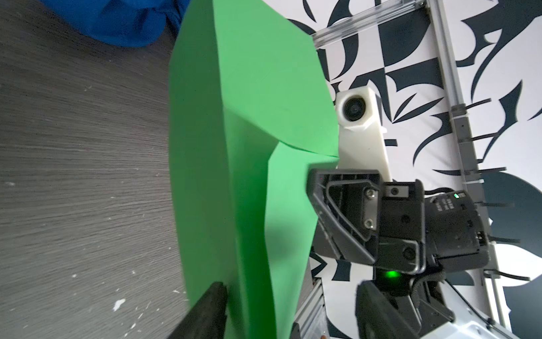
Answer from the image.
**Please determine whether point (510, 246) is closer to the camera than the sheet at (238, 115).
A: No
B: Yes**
A

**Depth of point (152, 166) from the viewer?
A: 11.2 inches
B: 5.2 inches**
A

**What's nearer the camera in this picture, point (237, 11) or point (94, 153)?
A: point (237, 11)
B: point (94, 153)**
A

